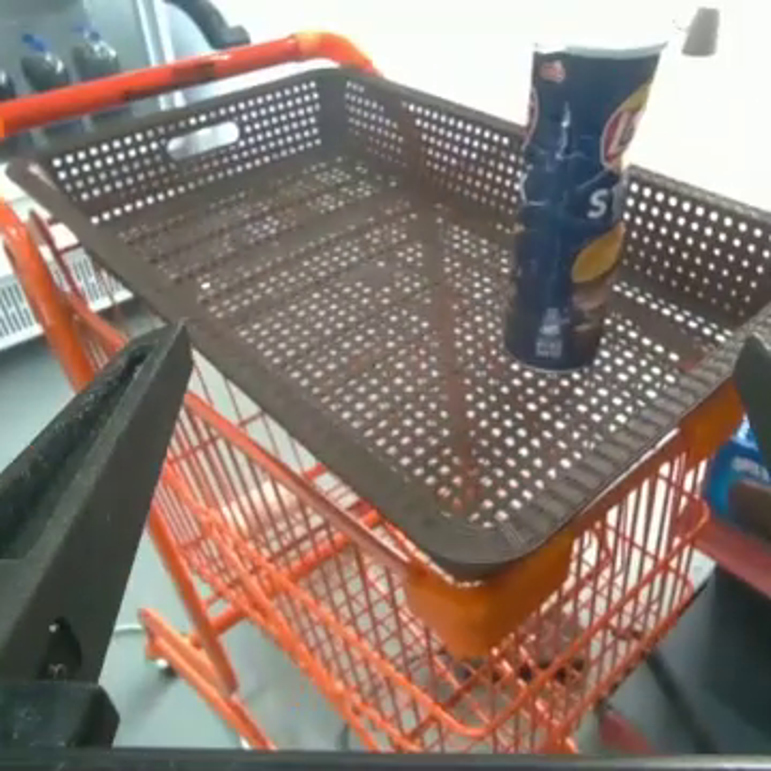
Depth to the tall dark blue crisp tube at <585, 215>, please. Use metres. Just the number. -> 0.380
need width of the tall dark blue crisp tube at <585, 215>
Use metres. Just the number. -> 0.054
